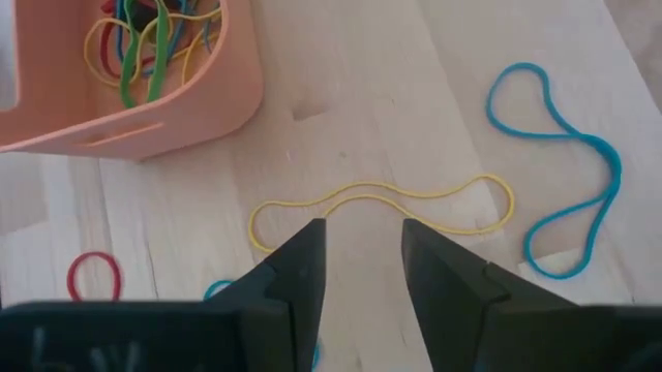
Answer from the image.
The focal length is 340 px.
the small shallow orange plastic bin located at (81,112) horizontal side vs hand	left
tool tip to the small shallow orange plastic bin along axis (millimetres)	121
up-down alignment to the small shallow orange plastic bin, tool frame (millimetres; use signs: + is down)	-24
